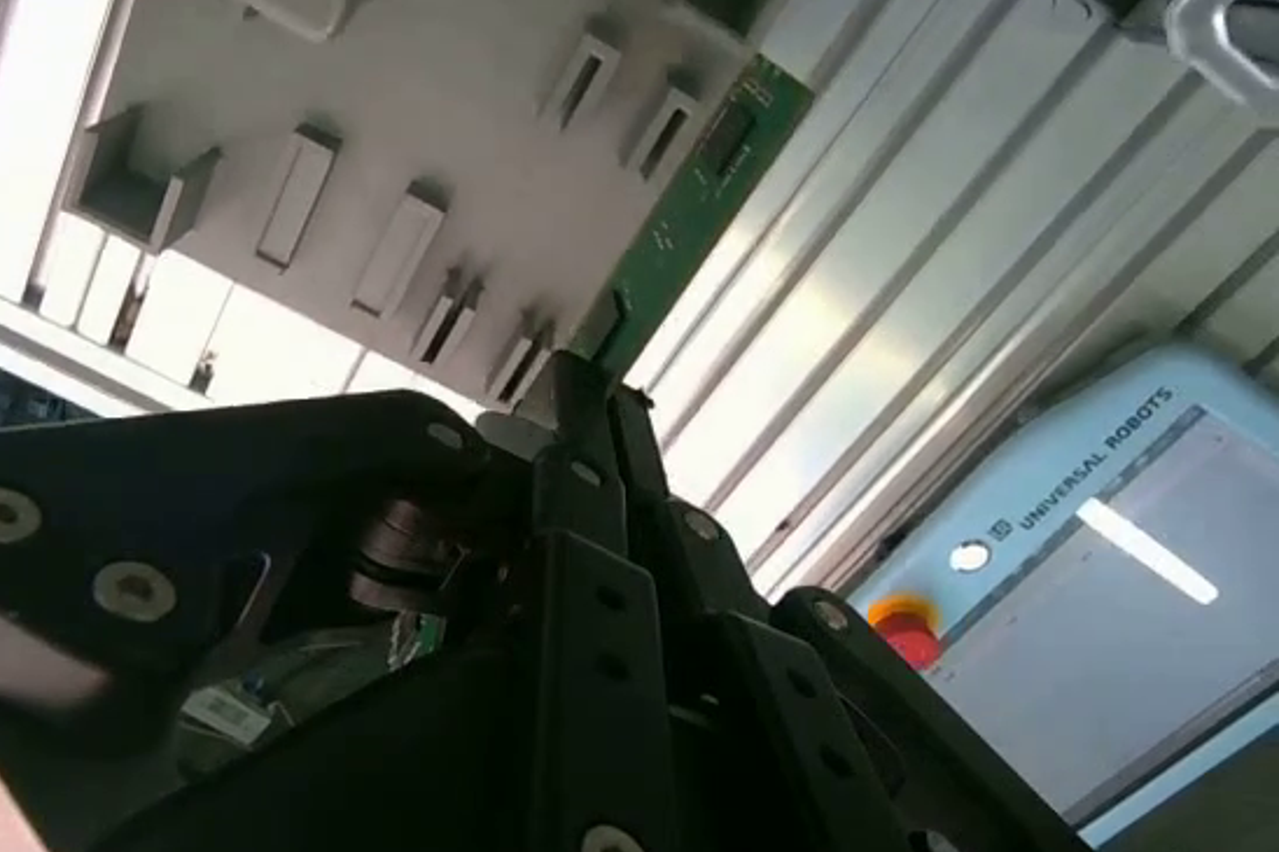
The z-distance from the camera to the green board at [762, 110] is 15.4 cm.
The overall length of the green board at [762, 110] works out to 5.8 cm.
